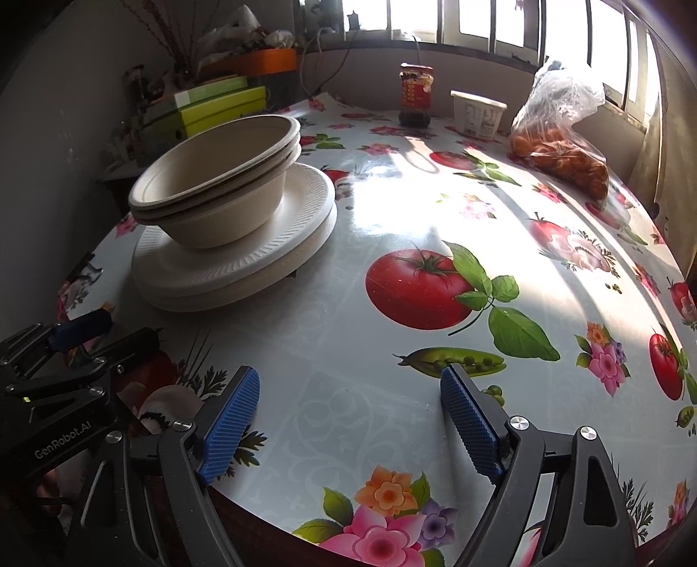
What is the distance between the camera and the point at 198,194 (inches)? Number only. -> 4.5
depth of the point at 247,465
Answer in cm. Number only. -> 9.4
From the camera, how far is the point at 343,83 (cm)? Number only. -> 59.8
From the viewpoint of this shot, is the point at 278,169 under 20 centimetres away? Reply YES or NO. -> YES
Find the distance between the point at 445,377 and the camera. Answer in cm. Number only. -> 10.9
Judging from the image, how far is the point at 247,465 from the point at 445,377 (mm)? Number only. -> 96
